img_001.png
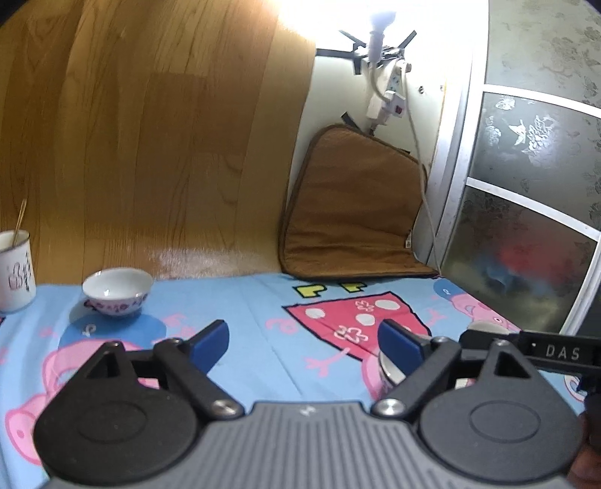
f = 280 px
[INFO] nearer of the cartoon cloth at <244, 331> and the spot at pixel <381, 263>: the cartoon cloth at <244, 331>
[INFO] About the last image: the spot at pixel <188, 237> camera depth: 0.437 m
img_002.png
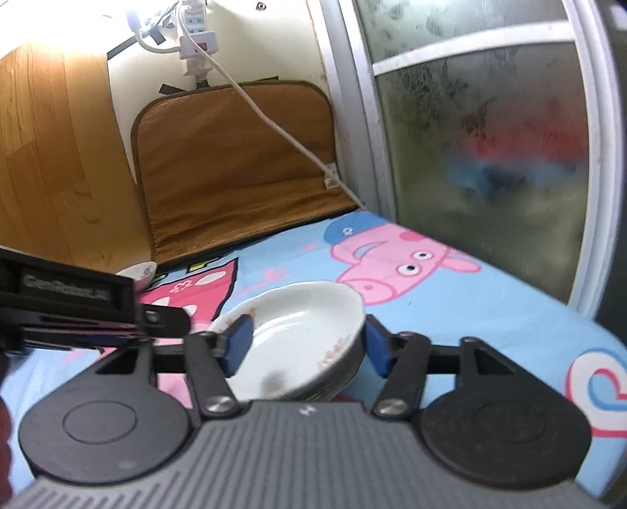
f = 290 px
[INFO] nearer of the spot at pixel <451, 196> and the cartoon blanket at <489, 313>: the cartoon blanket at <489, 313>
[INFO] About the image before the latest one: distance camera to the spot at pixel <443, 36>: 0.523 m
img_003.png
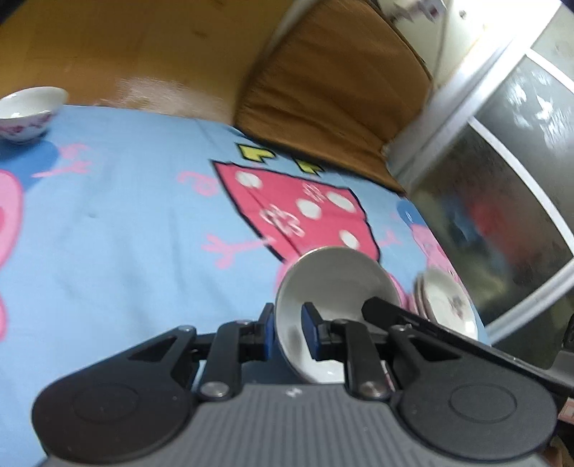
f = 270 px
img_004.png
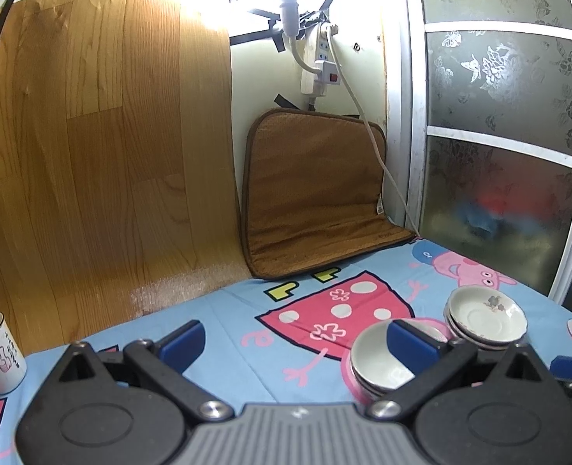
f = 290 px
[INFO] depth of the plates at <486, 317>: 0.299 m
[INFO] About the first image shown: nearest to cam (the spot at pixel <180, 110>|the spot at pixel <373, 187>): the spot at pixel <180, 110>
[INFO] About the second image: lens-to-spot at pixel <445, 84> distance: 0.333 m
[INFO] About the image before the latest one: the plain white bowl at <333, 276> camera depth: 0.166 m
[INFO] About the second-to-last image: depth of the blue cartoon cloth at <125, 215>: 0.165 m
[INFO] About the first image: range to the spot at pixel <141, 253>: 0.388 m
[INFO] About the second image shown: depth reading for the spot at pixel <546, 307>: 0.164 m
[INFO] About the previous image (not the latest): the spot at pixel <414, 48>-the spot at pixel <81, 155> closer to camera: the spot at pixel <81, 155>
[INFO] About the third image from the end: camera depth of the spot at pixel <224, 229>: 0.486 m
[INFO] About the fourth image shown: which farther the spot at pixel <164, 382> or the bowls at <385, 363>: the bowls at <385, 363>
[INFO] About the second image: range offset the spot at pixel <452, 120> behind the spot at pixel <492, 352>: 0.284 m
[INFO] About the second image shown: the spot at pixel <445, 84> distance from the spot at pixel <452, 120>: 0.057 m
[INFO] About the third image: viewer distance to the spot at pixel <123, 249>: 0.148 m
